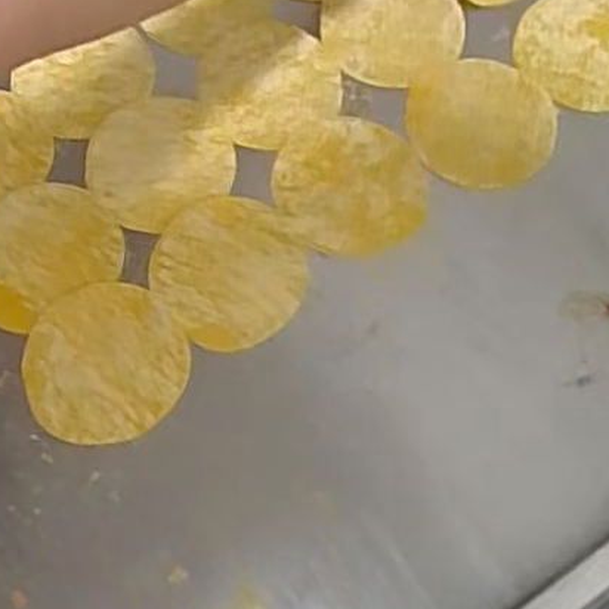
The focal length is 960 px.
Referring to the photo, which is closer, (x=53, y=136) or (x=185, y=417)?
(x=185, y=417)

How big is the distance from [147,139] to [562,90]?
0.779 ft

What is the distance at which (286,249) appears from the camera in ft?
1.702

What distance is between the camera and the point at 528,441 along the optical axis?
495 mm

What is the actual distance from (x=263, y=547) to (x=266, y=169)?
0.662 feet

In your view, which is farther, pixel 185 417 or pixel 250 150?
pixel 250 150

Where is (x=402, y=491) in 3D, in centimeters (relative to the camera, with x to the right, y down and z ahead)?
(4.8, 9.1, 48.1)

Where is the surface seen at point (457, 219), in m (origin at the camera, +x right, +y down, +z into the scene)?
(0.083, -0.046, 0.526)

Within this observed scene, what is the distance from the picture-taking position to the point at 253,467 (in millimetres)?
483

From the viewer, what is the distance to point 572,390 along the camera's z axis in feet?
1.653

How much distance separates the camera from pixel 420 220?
20.73 inches

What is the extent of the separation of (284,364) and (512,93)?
20.5cm

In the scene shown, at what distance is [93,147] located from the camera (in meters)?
0.537

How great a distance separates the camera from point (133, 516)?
0.474 m

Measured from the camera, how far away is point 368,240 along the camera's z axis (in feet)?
1.706

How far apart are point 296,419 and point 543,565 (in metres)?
0.135

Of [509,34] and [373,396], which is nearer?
[373,396]

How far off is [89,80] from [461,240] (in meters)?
0.233

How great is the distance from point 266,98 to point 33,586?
287mm

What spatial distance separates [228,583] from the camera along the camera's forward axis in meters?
0.466

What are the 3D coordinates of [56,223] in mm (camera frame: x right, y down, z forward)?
(-136, -44, 521)
